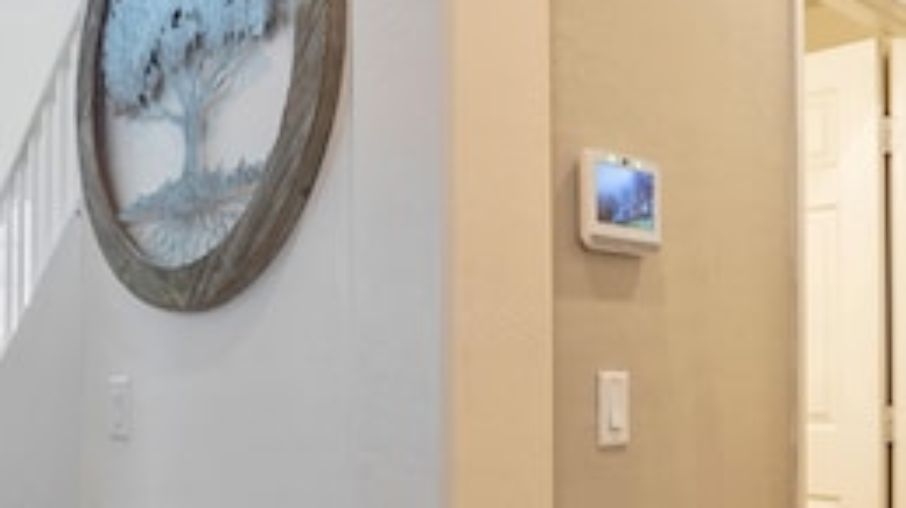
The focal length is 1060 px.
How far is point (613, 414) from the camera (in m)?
1.664
